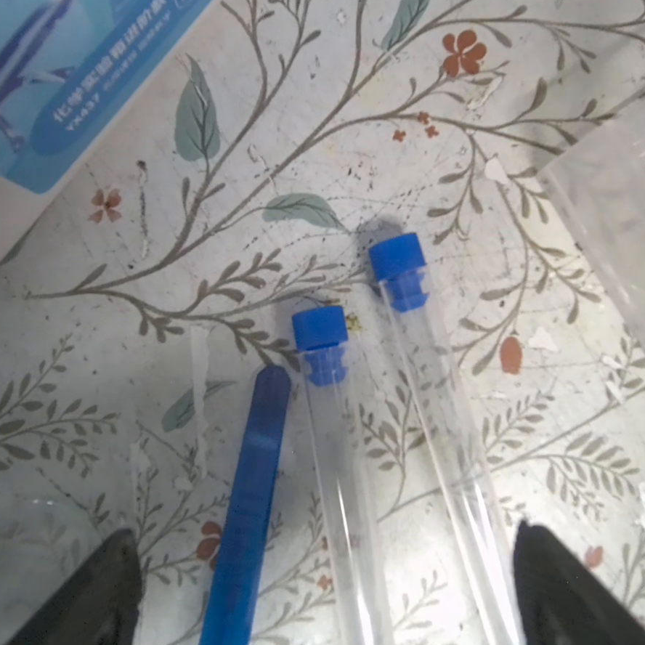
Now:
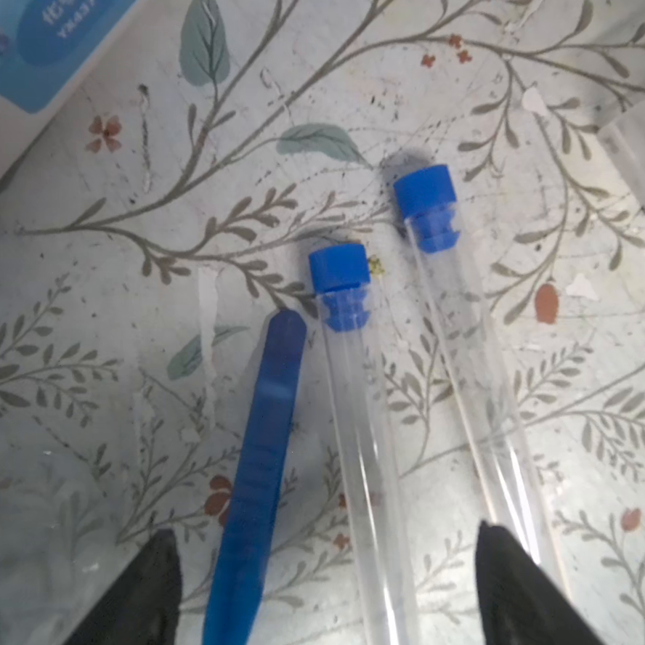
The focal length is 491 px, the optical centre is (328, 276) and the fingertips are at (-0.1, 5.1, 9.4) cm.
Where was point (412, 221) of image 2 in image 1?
[385, 283]
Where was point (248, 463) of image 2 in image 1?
[237, 509]
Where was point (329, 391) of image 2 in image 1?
[311, 440]
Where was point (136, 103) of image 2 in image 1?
[135, 177]
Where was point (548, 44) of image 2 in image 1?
[506, 119]
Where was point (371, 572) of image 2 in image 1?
[352, 611]
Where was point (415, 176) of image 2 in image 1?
[387, 243]
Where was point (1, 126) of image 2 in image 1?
[12, 208]
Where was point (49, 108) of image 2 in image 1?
[56, 187]
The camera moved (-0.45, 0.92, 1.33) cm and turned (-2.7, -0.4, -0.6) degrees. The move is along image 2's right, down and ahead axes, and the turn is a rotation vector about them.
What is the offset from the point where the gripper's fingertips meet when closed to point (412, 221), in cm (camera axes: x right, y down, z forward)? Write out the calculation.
Same point in image 1: (385, 283)
Lens distortion: small, but non-square pixels can throw off triangulation
Estimated depth ≈ 13.1 cm
Right of the camera = (x − centre x) × depth / focal length = (412 − 328) × 13.1 / 491 = 2.2 cm
Down from the camera = (y − centre y) × depth / focal length = (221 − 276) × 13.1 / 491 = -1.5 cm
Offset = (right, down, depth) − fingertips = (2.2, -1.5, 13.1) − (-0.1, 5.1, 9.4) = (2.3, -6.6, 3.7) cm
Is that point where the fingertips would close? no
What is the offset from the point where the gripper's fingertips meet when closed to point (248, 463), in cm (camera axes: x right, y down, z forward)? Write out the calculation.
Same point in image 1: (237, 509)
Lens distortion: small, but non-square pixels can throw off triangulation
Estimated depth ≈ 12.3 cm
Right of the camera ≈ -2.0 cm
Down from the camera ≈ 4.4 cm
Offset = (right, down, depth) − fingertips = (-2.0, 4.4, 12.3) − (-0.1, 5.1, 9.4) = (-1.9, -0.7, 2.9) cm
Is that point where the fingertips would close? no
